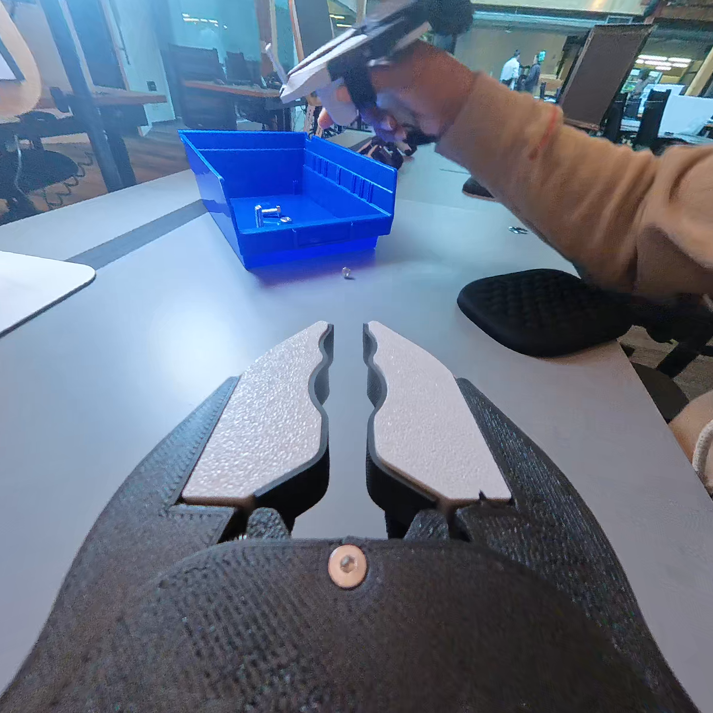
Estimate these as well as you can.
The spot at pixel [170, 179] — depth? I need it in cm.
62.6 centimetres
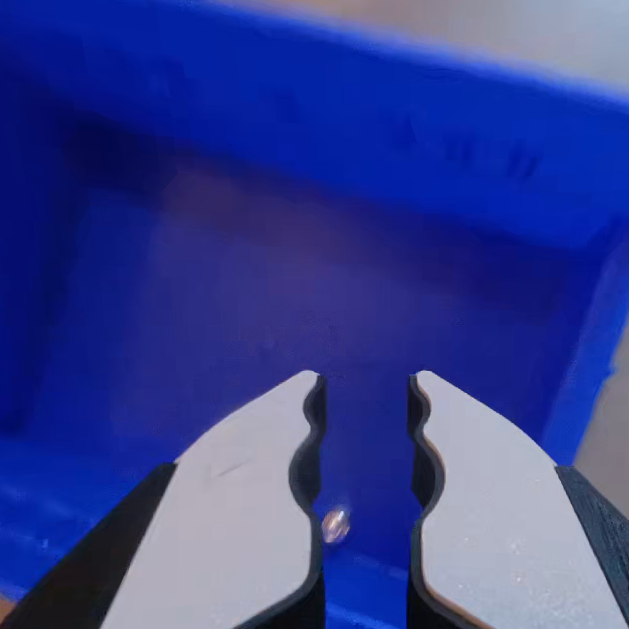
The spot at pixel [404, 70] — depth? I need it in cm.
17.1 centimetres
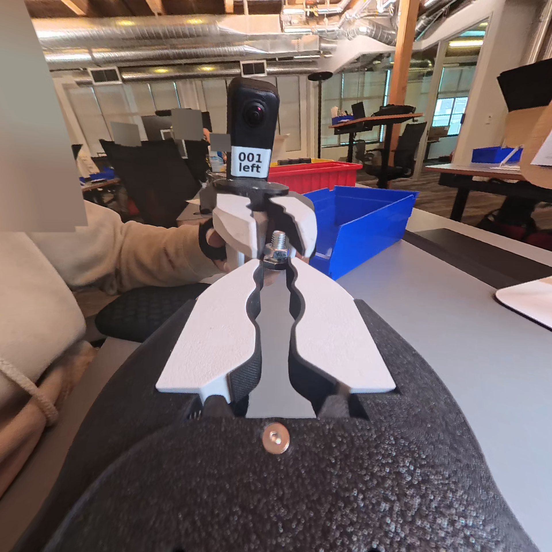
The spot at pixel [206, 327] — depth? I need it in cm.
8.2 centimetres
